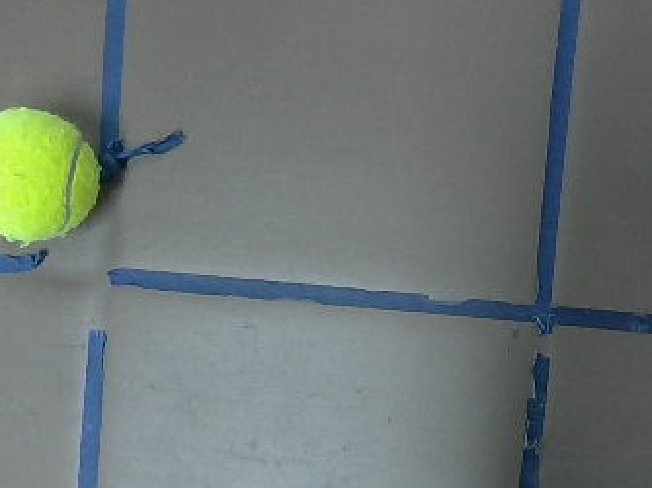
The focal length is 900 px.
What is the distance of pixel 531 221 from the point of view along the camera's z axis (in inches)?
18.78

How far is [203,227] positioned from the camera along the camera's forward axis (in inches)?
19.70

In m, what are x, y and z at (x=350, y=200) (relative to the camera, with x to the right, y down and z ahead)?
(0.013, -0.024, 0.490)

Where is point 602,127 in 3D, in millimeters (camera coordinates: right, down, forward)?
(147, -62, 472)

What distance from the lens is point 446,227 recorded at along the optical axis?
1.585 ft

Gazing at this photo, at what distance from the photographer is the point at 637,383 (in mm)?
469

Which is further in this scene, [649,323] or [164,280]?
[164,280]

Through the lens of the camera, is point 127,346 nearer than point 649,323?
No

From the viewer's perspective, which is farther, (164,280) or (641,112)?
(164,280)

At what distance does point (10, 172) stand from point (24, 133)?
0.80 inches

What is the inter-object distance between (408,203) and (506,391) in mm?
114

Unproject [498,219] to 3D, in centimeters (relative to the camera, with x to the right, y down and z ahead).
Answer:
(9.2, -1.3, 47.9)

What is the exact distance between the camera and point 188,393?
502 mm

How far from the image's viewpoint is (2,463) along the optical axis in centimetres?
51.5

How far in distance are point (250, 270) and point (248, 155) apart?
6.2 centimetres

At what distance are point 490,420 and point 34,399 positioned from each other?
0.249 meters

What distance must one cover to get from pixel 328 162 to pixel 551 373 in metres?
0.165

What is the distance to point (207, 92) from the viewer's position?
500mm

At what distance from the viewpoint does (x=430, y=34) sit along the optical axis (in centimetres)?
48.4

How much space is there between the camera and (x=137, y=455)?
1.658ft

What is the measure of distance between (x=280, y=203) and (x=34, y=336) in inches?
6.00
